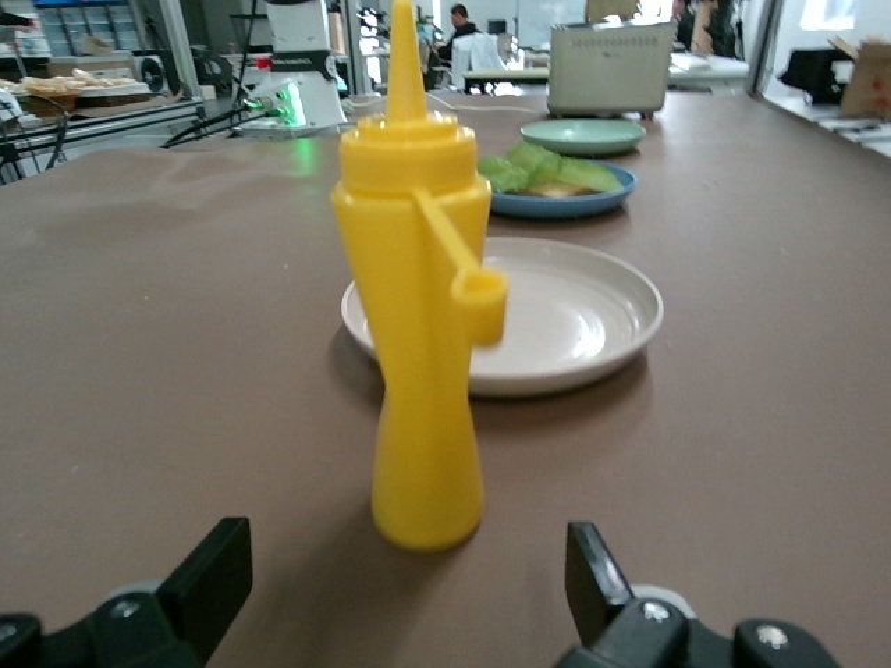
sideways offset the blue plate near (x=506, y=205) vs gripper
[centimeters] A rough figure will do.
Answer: right by 7 centimeters
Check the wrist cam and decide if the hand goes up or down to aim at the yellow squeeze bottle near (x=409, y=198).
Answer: up
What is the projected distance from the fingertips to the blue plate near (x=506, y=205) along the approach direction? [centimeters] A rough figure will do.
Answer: 40 centimeters
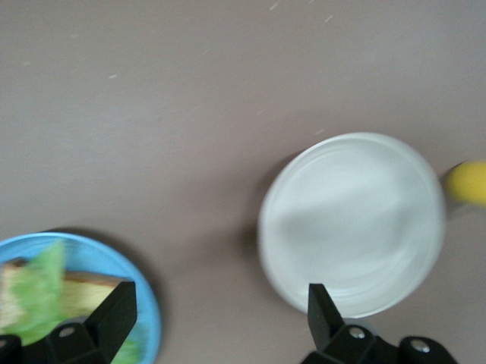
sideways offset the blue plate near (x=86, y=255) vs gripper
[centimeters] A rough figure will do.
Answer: left by 15 centimeters
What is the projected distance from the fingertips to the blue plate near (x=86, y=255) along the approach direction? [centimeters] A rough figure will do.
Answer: 13 centimeters
